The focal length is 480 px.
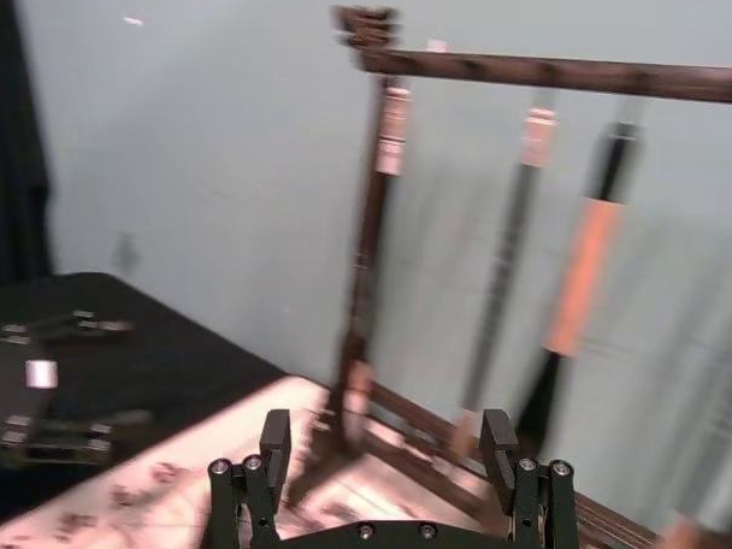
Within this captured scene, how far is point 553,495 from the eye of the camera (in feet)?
0.42

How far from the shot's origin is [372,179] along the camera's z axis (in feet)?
1.08

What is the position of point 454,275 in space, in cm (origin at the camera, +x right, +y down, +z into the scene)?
(8.2, 0.1, 43.8)

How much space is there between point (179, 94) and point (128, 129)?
0.18m

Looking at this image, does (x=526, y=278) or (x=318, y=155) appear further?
(x=318, y=155)

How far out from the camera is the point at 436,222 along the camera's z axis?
1.452 feet

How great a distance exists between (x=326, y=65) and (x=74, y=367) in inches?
16.74

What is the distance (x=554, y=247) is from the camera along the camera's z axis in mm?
375

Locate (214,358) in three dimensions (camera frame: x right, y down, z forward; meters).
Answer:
(-0.180, 0.100, 0.563)

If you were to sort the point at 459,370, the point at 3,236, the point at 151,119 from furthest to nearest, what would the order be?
the point at 3,236, the point at 151,119, the point at 459,370

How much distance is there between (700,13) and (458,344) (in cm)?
30.2

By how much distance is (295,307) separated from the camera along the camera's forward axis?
0.59m

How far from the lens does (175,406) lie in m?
0.48

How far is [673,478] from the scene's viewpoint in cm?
34.6

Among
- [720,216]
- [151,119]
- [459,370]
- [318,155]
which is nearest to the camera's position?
[720,216]

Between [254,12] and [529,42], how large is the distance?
0.33 meters

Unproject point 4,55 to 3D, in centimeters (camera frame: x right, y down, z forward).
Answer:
(-55.9, -33.8, 72.5)

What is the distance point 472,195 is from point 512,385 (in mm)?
172

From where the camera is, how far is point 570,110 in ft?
1.15

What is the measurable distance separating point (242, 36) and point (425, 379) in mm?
449

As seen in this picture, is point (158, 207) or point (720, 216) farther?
point (158, 207)

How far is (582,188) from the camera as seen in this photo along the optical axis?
1.164ft

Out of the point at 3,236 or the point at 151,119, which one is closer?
the point at 151,119
